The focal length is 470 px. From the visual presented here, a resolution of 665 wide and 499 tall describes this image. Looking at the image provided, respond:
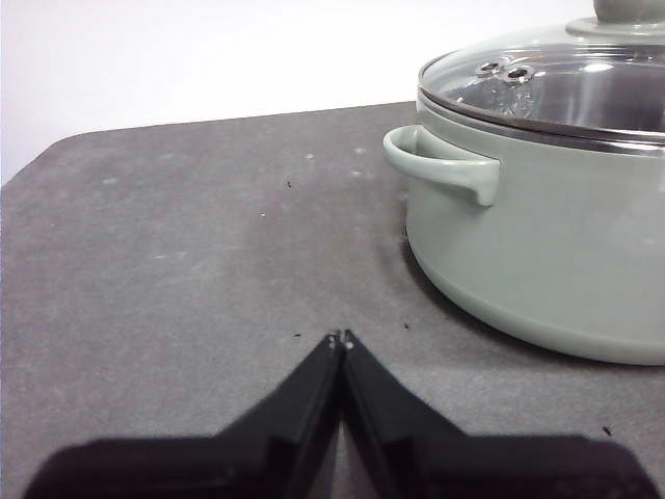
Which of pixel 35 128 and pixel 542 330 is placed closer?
pixel 542 330

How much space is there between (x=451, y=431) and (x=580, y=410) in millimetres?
207

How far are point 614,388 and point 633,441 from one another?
0.109 feet

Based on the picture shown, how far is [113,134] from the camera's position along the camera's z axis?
720mm

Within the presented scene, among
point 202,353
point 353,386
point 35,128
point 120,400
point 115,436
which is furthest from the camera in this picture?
point 35,128

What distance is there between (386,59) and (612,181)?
24.19 inches

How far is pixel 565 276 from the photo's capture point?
234 mm

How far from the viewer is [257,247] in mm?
408

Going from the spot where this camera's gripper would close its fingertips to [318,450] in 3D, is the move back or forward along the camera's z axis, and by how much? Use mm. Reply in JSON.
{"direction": "back", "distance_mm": 40}

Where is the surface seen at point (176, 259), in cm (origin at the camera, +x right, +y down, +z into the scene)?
(-13.9, 0.8, 40.1)

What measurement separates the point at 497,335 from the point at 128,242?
325 mm

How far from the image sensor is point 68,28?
25.98 inches

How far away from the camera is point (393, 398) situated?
0.091 metres

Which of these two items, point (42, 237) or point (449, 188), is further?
point (42, 237)

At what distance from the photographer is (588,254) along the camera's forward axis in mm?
224

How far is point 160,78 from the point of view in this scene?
0.711 meters

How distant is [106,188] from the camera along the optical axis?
0.540 meters

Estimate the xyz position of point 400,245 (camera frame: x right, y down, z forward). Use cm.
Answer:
(5.1, -0.4, 39.6)

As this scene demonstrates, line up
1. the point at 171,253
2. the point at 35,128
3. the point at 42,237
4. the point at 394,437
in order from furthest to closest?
the point at 35,128 > the point at 42,237 > the point at 171,253 > the point at 394,437

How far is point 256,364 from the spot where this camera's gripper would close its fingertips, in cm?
17.2

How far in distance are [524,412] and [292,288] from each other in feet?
0.587

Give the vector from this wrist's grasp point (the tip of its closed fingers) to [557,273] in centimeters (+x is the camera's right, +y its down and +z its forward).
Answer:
(10.8, -1.5, 10.4)

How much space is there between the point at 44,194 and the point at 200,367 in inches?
14.69

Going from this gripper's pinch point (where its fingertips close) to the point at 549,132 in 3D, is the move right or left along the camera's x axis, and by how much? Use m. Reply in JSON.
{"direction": "right", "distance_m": 0.094}

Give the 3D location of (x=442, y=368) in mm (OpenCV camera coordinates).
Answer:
(60, 70, 280)

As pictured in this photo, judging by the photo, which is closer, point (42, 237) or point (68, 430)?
point (68, 430)

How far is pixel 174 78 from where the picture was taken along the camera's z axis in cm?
71.4
